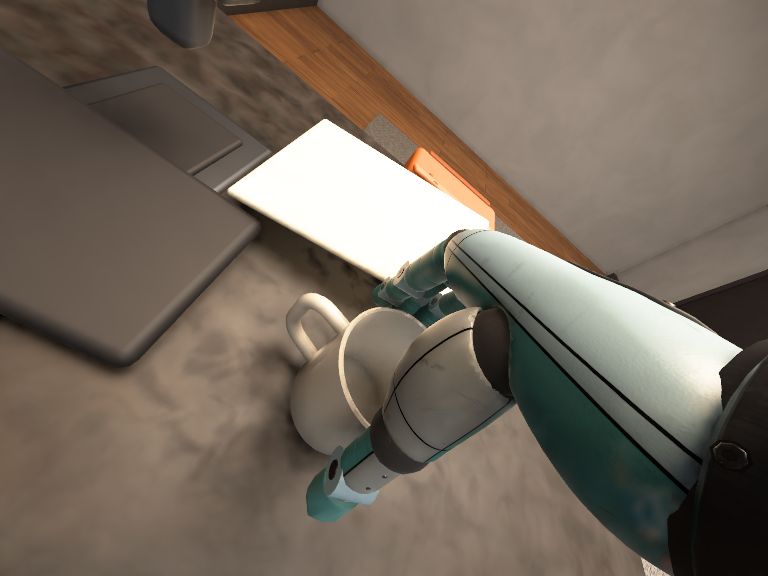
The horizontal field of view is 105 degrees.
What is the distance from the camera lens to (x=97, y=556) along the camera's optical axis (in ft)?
0.469

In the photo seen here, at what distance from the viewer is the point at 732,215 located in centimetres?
300.9

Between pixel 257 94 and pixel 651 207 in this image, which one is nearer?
pixel 257 94

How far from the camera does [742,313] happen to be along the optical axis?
8.069 feet

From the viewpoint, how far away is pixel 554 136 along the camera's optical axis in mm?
2933

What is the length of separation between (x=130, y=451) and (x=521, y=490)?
0.343 meters

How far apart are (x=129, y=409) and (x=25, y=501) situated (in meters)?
0.049

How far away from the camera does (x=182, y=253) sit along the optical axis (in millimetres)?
213

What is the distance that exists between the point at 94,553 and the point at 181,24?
0.313 meters

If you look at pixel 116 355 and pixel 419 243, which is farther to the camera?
pixel 419 243

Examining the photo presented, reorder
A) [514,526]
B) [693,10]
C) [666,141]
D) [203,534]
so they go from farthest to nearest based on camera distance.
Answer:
[666,141] → [693,10] → [514,526] → [203,534]

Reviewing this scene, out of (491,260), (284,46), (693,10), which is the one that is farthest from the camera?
(693,10)

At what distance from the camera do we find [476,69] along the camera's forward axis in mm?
2728

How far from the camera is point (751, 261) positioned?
8.914ft

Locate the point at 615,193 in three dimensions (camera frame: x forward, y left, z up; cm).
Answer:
(314.6, -245.5, 100.2)

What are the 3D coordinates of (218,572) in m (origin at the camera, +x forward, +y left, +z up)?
(0.163, 0.091, -0.156)

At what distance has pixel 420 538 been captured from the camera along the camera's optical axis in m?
0.231

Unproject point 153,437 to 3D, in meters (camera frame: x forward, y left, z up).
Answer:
(0.174, 0.135, -0.088)

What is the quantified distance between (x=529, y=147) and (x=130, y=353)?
3.637 m

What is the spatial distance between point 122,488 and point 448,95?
137.89 inches

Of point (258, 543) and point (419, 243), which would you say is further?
point (419, 243)

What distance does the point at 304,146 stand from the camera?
0.327 meters

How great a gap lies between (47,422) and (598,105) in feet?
12.194
